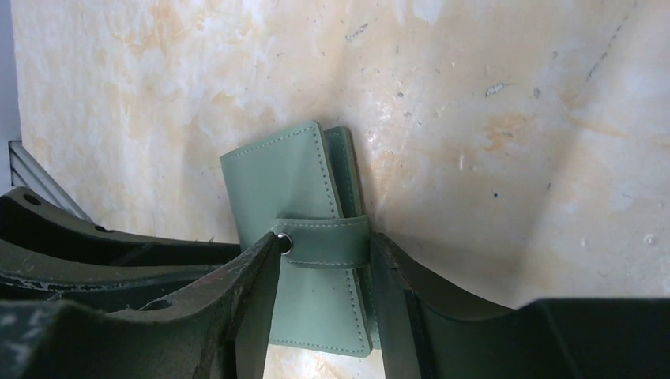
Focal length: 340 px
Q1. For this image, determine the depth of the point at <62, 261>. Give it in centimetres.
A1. 13.6

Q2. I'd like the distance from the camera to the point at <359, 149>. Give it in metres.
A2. 0.152

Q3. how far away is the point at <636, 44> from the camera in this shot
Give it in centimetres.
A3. 9.4

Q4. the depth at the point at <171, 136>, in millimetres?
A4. 242

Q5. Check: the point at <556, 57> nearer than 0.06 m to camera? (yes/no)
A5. No.

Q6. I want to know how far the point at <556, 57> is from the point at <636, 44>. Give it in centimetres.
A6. 1.9

